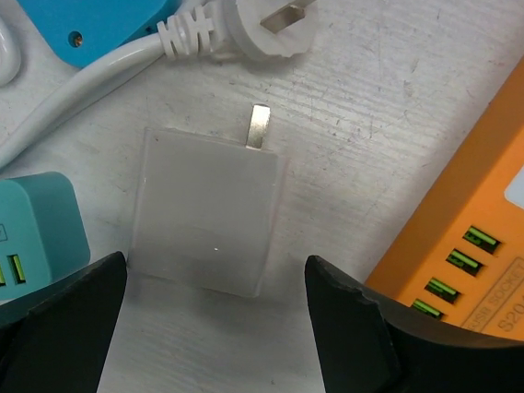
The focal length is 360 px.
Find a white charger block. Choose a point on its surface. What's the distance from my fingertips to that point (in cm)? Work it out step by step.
Where the fingertips would meet: at (214, 264), depth ≈ 14.9 cm
White charger block: at (207, 199), depth ≈ 13.4 cm
Forward = object depth - fingertip depth = 13.4 - 14.9 = -1.5 cm
Right of the fingertips ≈ -0.2 cm
Down from the fingertips ≈ -2.6 cm
Distance = √(forward² + right² + down²) = √((-1.5)² + (-0.2)² + (-2.6)²) = 3.0 cm
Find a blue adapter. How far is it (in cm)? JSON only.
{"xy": [11, 236], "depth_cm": 14.3}
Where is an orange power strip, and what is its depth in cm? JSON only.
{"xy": [453, 265], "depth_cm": 12.5}
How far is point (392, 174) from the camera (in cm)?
15.0
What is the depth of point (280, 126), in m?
0.15
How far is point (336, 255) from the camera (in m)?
0.16
